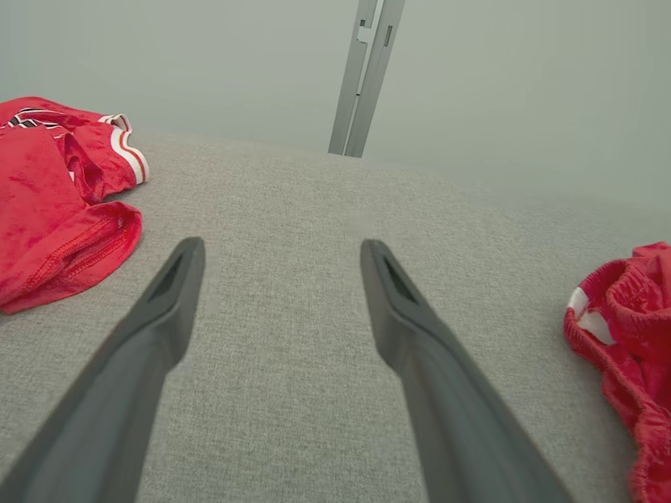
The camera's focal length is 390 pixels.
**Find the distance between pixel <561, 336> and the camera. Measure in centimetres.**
28.9 cm.

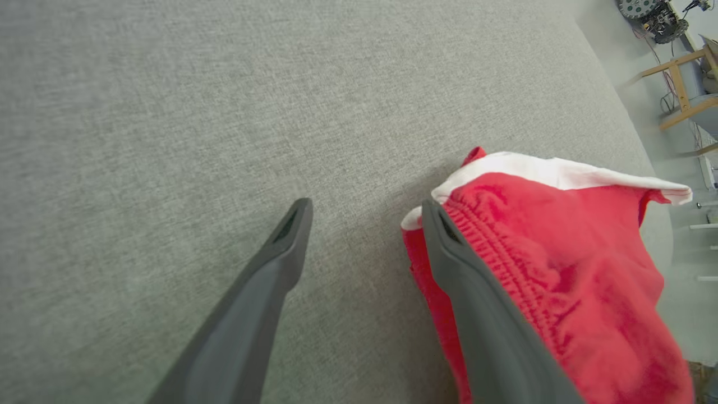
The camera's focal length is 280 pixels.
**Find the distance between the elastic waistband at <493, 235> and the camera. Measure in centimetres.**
11.9 cm.

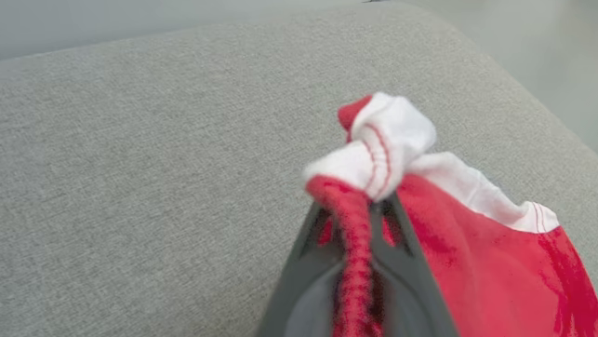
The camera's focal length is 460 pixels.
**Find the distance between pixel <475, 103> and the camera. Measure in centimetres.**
41.0 cm.

